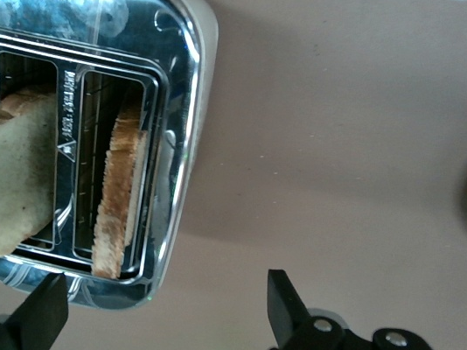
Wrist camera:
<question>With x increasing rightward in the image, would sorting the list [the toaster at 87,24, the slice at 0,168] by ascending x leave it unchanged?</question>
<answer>No.</answer>
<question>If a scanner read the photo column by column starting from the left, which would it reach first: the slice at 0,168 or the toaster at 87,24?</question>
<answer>The slice.</answer>
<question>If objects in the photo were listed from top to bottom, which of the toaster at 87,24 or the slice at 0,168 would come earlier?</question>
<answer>The toaster.</answer>
